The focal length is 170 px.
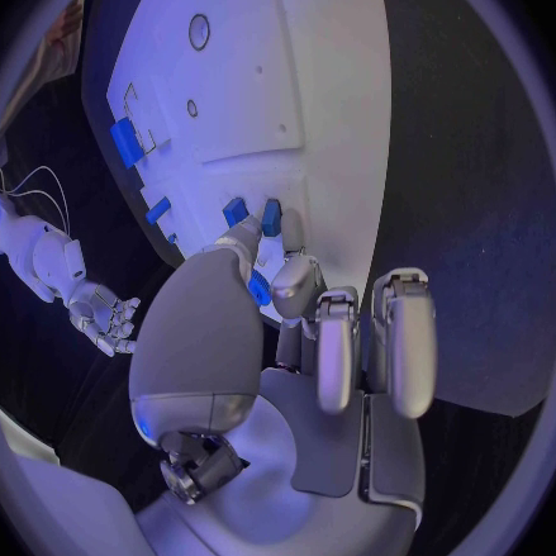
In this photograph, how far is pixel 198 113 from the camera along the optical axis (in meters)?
0.103

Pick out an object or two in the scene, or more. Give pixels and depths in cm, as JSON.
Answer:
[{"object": "small blue peg", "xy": [270, 217], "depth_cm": 11.9}, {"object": "board", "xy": [321, 81], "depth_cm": 6.5}]

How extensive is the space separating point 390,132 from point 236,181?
0.119 metres

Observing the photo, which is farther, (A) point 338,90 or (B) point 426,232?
(B) point 426,232

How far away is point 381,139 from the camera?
70mm

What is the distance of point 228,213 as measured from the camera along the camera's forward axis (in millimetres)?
136

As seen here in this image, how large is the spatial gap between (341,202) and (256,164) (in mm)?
66

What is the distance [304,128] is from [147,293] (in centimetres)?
124.6

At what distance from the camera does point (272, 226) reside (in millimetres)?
118

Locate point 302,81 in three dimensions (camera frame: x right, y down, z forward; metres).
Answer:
(0.014, -0.084, 0.068)

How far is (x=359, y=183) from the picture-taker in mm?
91

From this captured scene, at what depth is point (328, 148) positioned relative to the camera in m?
0.088

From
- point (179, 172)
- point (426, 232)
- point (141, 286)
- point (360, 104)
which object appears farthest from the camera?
point (141, 286)

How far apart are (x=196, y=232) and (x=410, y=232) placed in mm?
257

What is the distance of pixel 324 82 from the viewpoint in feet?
0.212

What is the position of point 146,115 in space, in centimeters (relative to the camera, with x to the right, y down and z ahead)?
(-14.0, -13.9, 11.8)

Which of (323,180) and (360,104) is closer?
(360,104)

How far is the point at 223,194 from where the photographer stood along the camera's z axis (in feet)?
0.509
